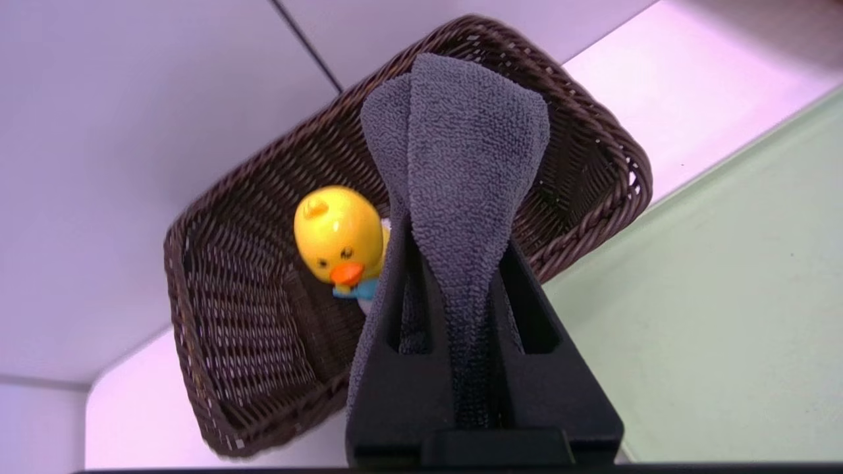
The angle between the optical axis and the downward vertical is 35°.
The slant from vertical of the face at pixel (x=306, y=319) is 81°.
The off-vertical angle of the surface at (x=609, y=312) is 89°.
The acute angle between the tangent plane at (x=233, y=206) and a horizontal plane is 86°.
